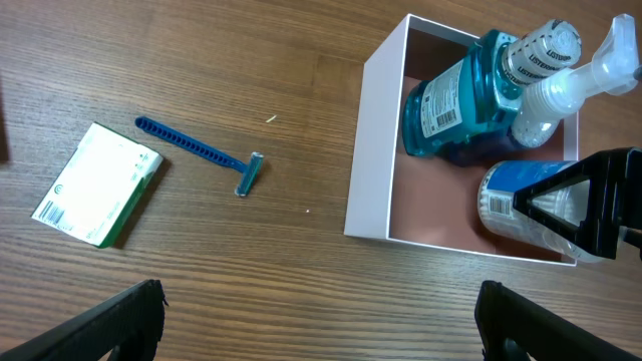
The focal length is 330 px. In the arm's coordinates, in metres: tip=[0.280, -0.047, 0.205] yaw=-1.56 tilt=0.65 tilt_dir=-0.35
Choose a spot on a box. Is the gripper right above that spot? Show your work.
Box: at (87, 204)
Where the gripper would land: (258, 249)
Error right in the picture ≈ -0.136 m
Error up in the picture ≈ 0.036 m
Picture right, in the arm's axes = (cos(yaw), sin(yaw)) = (cos(-1.56), sin(-1.56)) = (0.011, -1.000)
Picture up, in the arm's axes = (-sin(yaw), cos(yaw)) = (1.000, 0.011)
Move = error right · picture right + error up · picture up = -0.136 · (0.011, -1.000) + 0.036 · (1.000, 0.011) = (0.035, 0.136) m
New position = tip + move = (0.280, -0.047) + (0.035, 0.136) = (0.315, 0.089) m
Length of the move = √(0.035² + 0.136²) = 0.140 m
Lined up (within 0.02 m)? 0.140 ≥ 0.02, so no
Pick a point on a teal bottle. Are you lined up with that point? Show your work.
Teal bottle: at (462, 104)
Where the gripper would land: (258, 249)
Error right in the picture ≈ 0.149 m
Error up in the picture ≈ 0.120 m
Picture right, in the arm's axes = (cos(yaw), sin(yaw)) = (cos(-1.56), sin(-1.56)) = (0.011, -1.000)
Picture up, in the arm's axes = (-sin(yaw), cos(yaw)) = (1.000, 0.011)
Move = error right · picture right + error up · picture up = 0.149 · (0.011, -1.000) + 0.120 · (1.000, 0.011) = (0.122, -0.148) m
New position = tip + move = (0.280, -0.047) + (0.122, -0.148) = (0.402, -0.195) m
Length of the move = √(0.122² + (-0.148)²) = 0.192 m
Lined up (within 0.02 m)? 0.192 ≥ 0.02, so no
